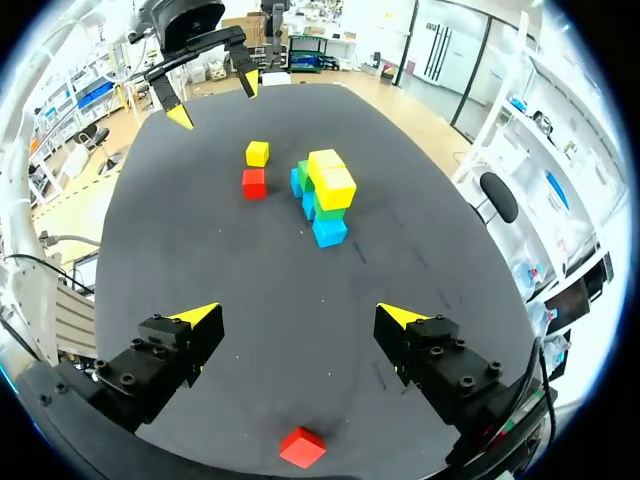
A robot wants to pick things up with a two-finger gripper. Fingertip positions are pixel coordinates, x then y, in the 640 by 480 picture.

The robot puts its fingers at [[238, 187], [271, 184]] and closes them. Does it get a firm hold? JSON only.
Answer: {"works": true}

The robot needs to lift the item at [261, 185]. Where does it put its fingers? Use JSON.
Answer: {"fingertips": [[237, 189], [272, 186]]}

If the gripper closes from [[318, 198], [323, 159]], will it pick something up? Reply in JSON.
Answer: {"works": false, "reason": "finger_hits_object"}

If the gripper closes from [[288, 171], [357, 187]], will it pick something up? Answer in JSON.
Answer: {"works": true}

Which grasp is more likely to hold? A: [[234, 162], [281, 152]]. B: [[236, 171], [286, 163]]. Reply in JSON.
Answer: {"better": "A", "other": "slips"}

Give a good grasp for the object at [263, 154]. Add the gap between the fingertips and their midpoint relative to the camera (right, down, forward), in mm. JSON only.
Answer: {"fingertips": [[243, 156], [274, 158]], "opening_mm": 53, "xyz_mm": [-80, -126, 329]}

